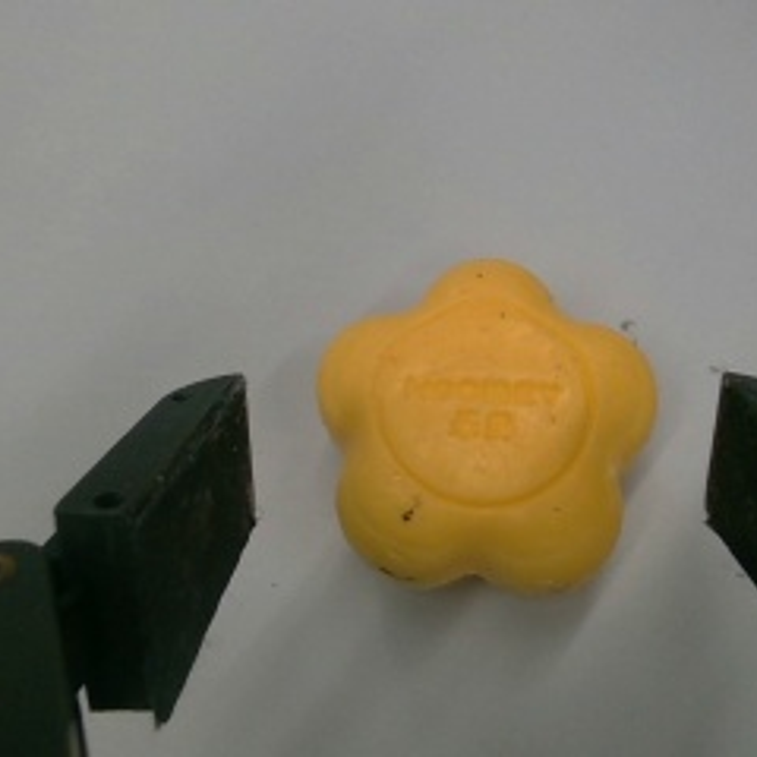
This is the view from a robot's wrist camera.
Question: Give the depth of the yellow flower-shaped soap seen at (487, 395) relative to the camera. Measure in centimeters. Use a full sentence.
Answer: Seen from the camera, the yellow flower-shaped soap seen at (487, 395) lies at a depth of 12.2 centimeters.

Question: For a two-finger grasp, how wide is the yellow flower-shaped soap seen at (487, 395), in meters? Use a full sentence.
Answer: Measured across, the yellow flower-shaped soap seen at (487, 395) comes to 0.059 meters.

